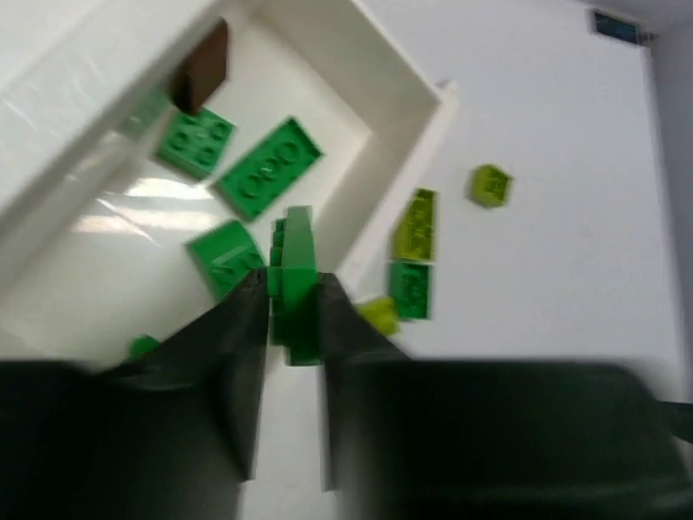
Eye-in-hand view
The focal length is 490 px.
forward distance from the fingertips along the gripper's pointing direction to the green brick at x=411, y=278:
152 mm
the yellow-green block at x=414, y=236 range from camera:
421 mm
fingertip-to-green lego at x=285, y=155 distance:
156 mm
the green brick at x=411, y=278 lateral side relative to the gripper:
right
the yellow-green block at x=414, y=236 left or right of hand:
right
